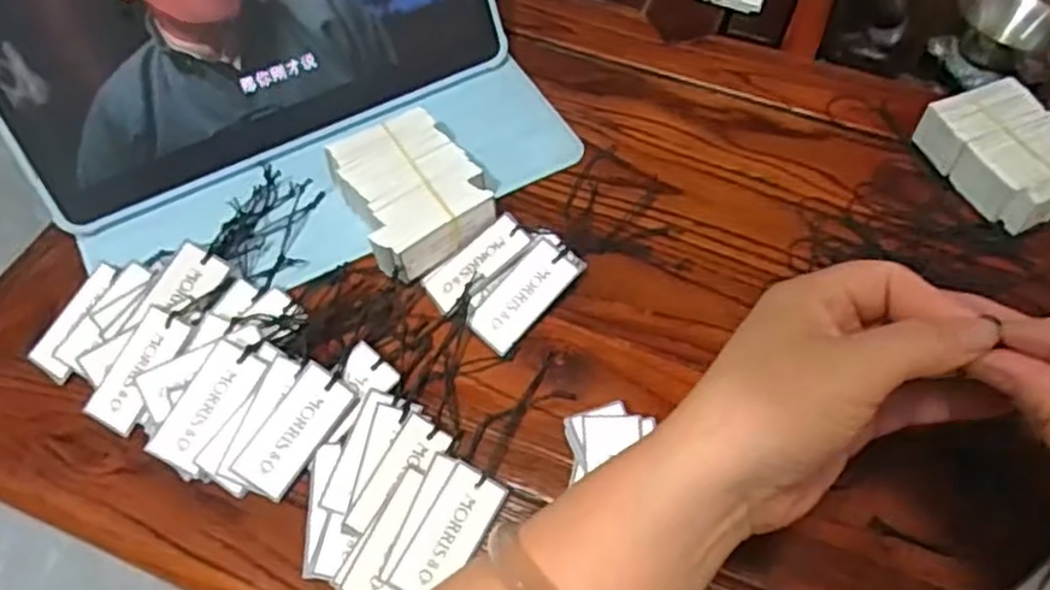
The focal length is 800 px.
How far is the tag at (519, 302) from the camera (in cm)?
38.8
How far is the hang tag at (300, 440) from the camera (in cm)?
34.8
